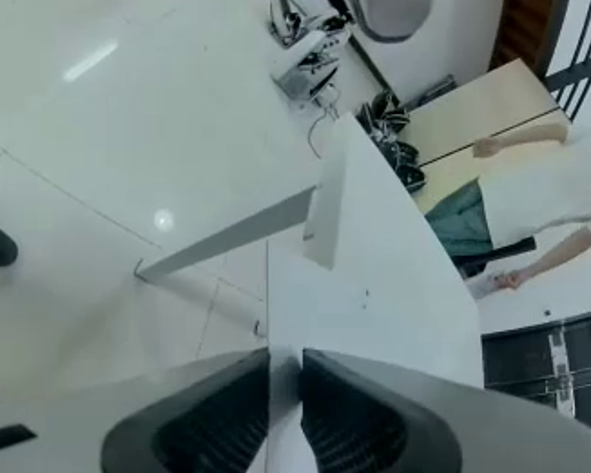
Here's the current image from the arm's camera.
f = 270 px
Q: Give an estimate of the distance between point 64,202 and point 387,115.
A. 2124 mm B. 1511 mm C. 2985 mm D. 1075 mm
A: C.
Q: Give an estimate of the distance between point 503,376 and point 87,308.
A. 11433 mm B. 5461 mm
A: B.
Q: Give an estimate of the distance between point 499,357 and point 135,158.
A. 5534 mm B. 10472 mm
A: A.
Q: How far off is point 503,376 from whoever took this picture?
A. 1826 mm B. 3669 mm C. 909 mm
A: B.
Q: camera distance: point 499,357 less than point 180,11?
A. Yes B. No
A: B.
